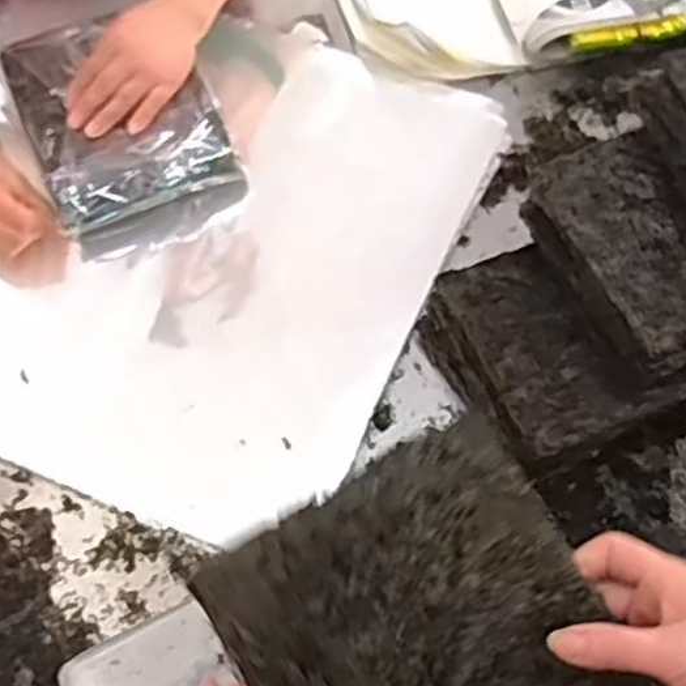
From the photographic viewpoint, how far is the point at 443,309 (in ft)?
2.64

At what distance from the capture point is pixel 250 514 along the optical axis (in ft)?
2.47

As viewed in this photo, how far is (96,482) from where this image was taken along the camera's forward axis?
0.78 meters

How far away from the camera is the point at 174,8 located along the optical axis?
0.91 meters

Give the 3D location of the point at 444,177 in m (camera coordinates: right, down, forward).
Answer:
(0.111, -0.165, 0.933)

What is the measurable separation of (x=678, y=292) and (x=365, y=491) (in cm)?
42.6

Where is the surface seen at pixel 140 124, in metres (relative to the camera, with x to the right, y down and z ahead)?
(-0.196, -0.202, 0.901)

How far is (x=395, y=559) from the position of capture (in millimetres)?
391

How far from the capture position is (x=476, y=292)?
776mm

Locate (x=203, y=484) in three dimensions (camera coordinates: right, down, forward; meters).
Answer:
(-0.129, 0.134, 0.770)

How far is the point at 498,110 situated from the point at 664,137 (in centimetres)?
26.9

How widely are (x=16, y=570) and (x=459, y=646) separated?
0.50m

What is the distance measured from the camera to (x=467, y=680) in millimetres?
369

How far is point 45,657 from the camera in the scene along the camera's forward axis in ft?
2.25

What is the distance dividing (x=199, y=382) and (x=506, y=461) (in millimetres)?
492

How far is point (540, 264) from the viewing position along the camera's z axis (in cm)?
79.2
